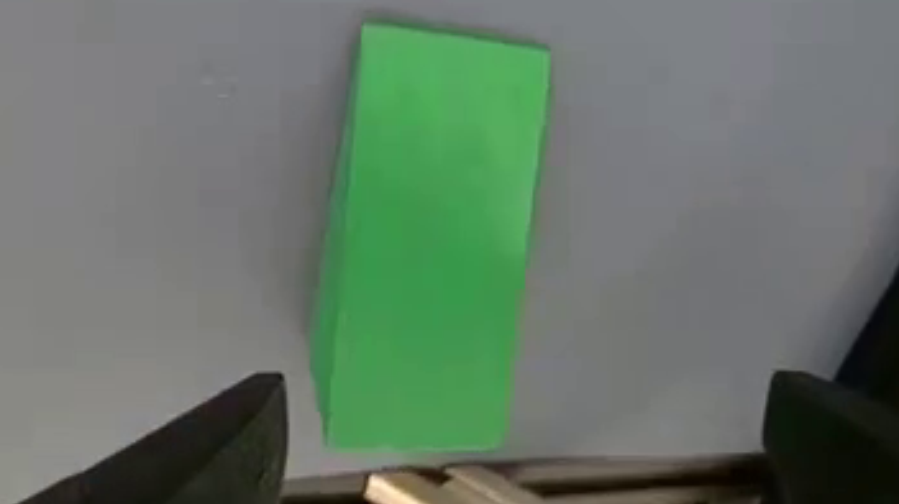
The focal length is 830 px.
[request] Identify whether the green brick located at (434, 236) is left or right of the gripper in the image. Tell me briefly.
[reply] The answer is left.
[request] How far does the hand need to go straight ahead to be even with the green brick located at (434, 236)? Tell me briefly.
[reply] I'd say 0.038 meters.
[request] Before grasping, in my camera's picture, do I need to go up or down to point straight at the green brick located at (434, 236)? Tell me briefly.
[reply] Looks like up.
